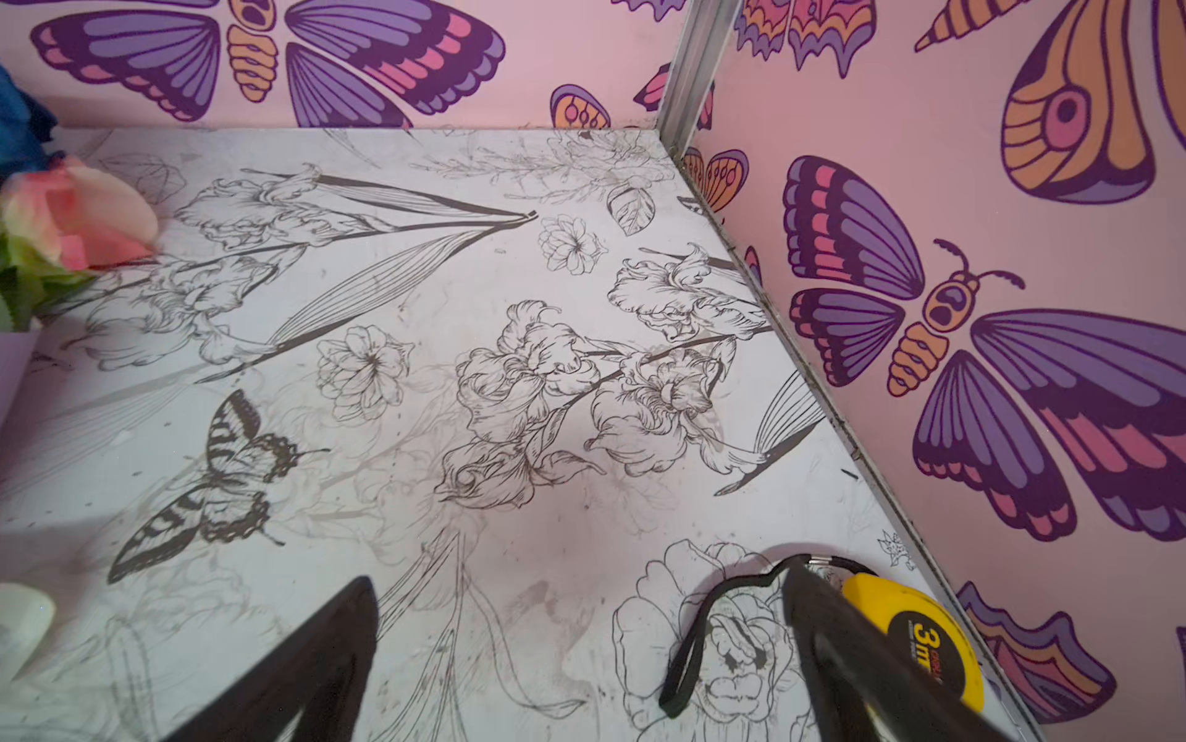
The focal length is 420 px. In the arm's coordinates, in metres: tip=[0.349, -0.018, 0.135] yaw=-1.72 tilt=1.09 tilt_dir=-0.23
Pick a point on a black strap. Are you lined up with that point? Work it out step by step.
Black strap: at (693, 642)
Where the gripper would land, going straight down: (540, 641)
Gap right in the image ≈ 0.074 m
Gap up in the image ≈ 0.000 m
Image right, in the arm's axes = (cos(yaw), sin(yaw)) = (cos(-1.72), sin(-1.72)) = (-0.149, -0.989)
Image up, in the arm's axes = (-sin(yaw), cos(yaw)) = (0.989, -0.149)
Move = gap right · image right + gap up · image up = 0.074 · (-0.149, -0.989) + 0.000 · (0.989, -0.149) = (-0.011, -0.073) m
New position = tip + move = (0.349, -0.018) + (-0.011, -0.073) = (0.338, -0.091) m
Length of the move = √((-0.011)² + (-0.073)²) = 0.074 m
Lined up (within 0.02 m)? 0.074 ≥ 0.02, so no
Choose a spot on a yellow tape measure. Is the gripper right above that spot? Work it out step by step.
Yellow tape measure: at (912, 635)
Where the gripper would land, going straight down: (540, 641)
Gap right in the image ≈ 0.176 m
Gap up in the image ≈ 0.000 m
Image right, in the arm's axes = (cos(yaw), sin(yaw)) = (cos(-1.72), sin(-1.72)) = (-0.149, -0.989)
Image up, in the arm's axes = (-sin(yaw), cos(yaw)) = (0.989, -0.149)
Move = gap right · image right + gap up · image up = 0.176 · (-0.149, -0.989) + 0.000 · (0.989, -0.149) = (-0.026, -0.174) m
New position = tip + move = (0.349, -0.018) + (-0.026, -0.174) = (0.323, -0.192) m
Length of the move = √((-0.026)² + (-0.174)²) = 0.176 m
Lined up (within 0.02 m)? 0.176 ≥ 0.02, so no
